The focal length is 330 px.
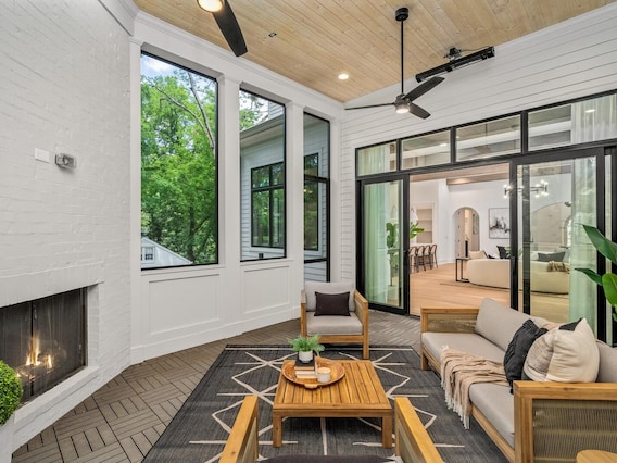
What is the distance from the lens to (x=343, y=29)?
3789 mm

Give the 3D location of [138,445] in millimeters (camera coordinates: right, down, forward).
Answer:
(-1117, 1400, 2180)

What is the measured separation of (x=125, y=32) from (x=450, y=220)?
11303mm

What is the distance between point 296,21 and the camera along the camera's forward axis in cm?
363

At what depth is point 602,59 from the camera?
3528 mm

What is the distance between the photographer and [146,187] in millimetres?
3741

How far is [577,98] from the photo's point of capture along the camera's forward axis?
3705mm

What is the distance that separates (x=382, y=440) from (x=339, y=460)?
0.86 metres

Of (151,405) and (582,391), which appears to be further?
(151,405)

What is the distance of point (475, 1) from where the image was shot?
334 cm

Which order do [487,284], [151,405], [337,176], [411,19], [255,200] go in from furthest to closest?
1. [487,284]
2. [337,176]
3. [255,200]
4. [411,19]
5. [151,405]

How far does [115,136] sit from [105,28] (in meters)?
0.96

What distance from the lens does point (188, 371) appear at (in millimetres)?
3326

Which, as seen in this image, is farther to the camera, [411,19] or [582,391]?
[411,19]

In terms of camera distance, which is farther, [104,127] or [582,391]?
[104,127]

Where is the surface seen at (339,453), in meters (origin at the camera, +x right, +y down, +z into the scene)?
(0.19, 1.39, 2.09)

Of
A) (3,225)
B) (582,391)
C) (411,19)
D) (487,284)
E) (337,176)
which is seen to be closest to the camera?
(582,391)

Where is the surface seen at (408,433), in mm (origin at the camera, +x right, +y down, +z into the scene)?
(407, 819, 1362)

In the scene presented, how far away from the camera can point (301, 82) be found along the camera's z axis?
5155 millimetres

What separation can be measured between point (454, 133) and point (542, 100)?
107 centimetres

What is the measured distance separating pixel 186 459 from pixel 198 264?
2448mm

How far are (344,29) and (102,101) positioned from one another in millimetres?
2657

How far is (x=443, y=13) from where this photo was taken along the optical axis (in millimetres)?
3493
